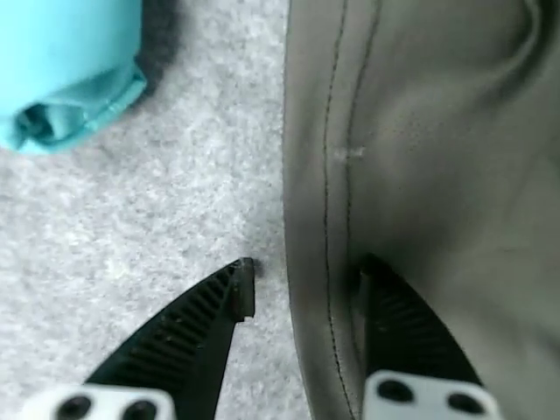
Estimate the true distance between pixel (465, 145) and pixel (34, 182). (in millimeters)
About 130 mm, straight-line.

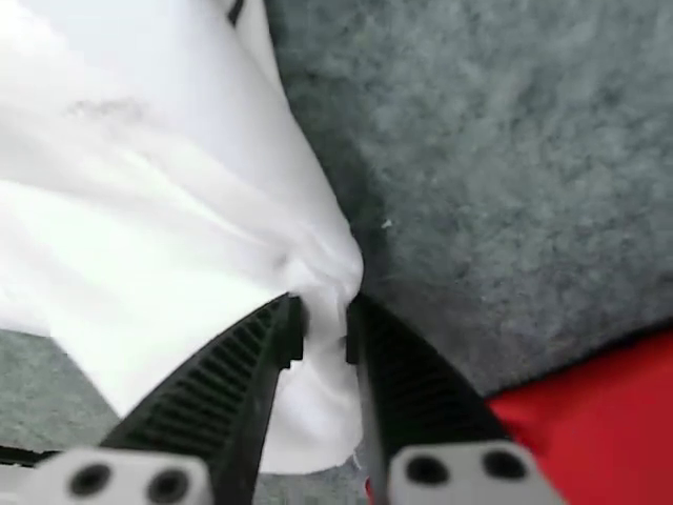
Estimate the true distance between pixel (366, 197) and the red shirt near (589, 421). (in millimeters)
About 82 mm, straight-line.

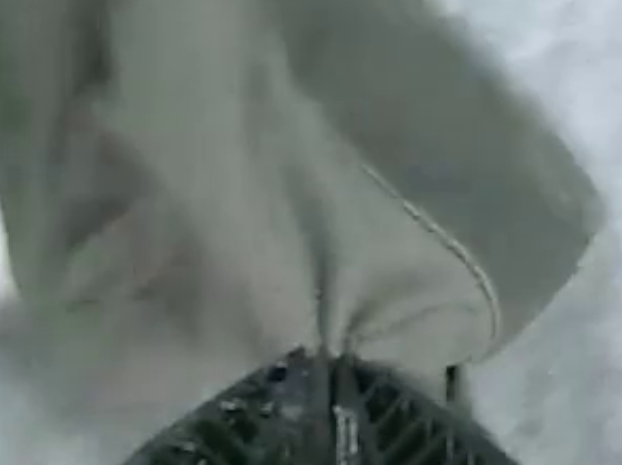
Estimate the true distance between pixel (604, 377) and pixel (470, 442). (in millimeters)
About 177 mm, straight-line.

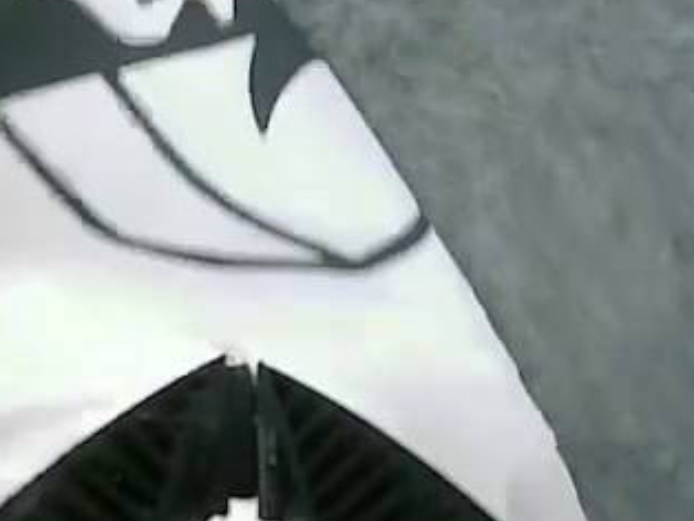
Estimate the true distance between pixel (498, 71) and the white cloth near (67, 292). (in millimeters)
About 100 mm, straight-line.

